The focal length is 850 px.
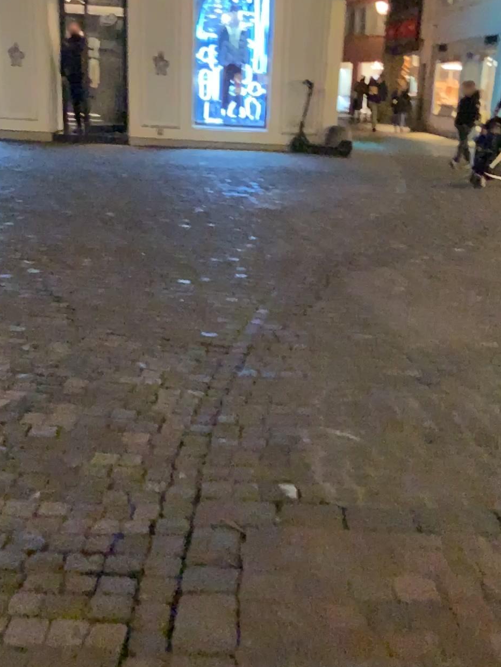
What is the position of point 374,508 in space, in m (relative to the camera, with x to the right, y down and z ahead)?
(0.38, 0.55, 2.63)

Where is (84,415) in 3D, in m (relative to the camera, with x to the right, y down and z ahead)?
(-0.63, 0.32, 3.27)

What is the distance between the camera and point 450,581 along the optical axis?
224cm

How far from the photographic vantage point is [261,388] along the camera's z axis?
12.0 feet

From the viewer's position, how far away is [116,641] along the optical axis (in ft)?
6.55

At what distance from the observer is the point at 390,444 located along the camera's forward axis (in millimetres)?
3096

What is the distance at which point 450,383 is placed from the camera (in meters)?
3.70

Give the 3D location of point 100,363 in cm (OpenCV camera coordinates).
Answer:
(-67, 14, 383)

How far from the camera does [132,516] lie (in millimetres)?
2564

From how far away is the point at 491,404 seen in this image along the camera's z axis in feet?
11.4

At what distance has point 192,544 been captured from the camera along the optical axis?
242 centimetres

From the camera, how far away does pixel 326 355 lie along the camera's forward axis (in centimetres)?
407
